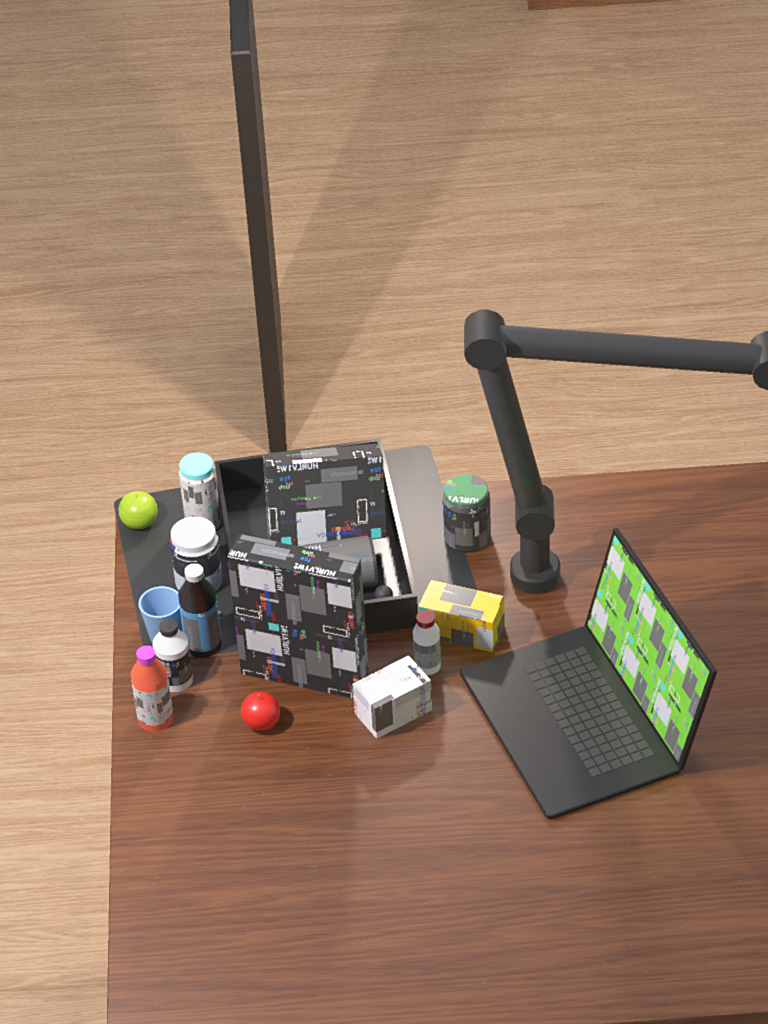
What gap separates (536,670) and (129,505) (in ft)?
2.619

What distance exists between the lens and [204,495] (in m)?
4.908

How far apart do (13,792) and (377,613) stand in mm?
1141

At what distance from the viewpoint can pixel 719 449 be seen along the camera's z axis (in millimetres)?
6175

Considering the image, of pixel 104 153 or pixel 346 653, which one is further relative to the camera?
pixel 104 153

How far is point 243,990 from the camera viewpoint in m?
4.270

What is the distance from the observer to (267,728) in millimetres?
4624

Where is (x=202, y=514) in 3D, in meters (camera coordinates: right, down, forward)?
(-0.318, 0.004, 4.937)

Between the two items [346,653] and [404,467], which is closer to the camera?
[346,653]

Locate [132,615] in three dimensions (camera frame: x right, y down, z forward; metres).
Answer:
(-0.433, 0.178, 4.846)

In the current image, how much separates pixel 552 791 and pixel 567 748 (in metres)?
0.094

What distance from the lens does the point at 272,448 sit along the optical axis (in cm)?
621.6

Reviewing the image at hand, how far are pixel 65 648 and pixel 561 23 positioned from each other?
245.8cm

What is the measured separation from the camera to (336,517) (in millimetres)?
4845

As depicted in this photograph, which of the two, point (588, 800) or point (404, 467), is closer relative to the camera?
point (588, 800)

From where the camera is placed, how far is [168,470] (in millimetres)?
6203

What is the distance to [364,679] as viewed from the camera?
4.615 metres
